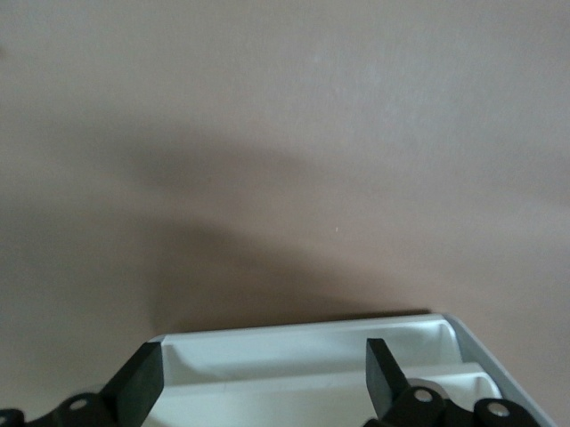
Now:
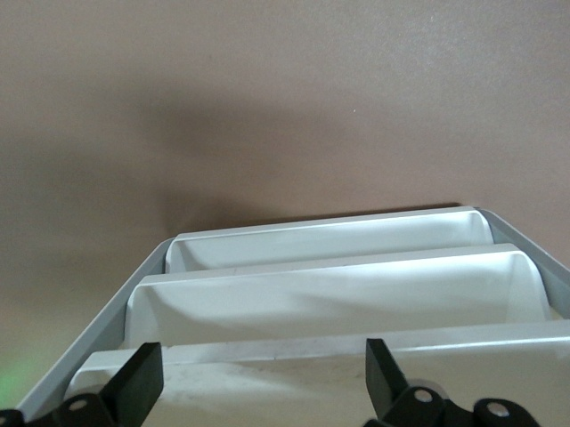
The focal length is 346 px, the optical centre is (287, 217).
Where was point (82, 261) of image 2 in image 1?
[63, 358]
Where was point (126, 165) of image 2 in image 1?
[121, 268]
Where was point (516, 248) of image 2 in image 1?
[480, 369]
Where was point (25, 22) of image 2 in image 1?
[43, 144]
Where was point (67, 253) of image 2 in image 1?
[48, 350]
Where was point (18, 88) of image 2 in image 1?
[25, 197]
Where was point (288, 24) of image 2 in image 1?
[281, 158]
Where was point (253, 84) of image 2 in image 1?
[247, 204]
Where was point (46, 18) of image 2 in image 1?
[63, 141]
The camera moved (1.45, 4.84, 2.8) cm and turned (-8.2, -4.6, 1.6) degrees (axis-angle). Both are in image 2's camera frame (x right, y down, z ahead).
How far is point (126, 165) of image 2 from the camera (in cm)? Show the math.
In image 1: (121, 268)
Lens distortion: small
Without the rotation = (121, 268) rotated by (8.2, 4.6, -1.6) degrees = (156, 221)
Parallax in y = 221 - 165 = 56 px
Pixels from centre = 221 - 217 = 4 px
Depth = (focal length · move down - pixels from centre · move ahead) / parallax = (346 · 4.84 - 4 · 2.8) / 56 = (1674.64 - 11.2) / 56 = 1663.44 / 56 = 29.7 cm
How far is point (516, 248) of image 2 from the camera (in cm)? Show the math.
In image 1: (480, 369)
Lens distortion: small
Without the rotation = (480, 369) rotated by (8.2, 4.6, -1.6) degrees = (511, 313)
Parallax in y = 313 - 248 = 65 px
Pixels from centre = 313 - 217 = 96 px
Depth = (focal length · move down - pixels from centre · move ahead) / parallax = (346 · 4.84 - 96 · 2.8) / 65 = (1674.64 - 268.8) / 65 = 1405.84 / 65 = 21.6 cm
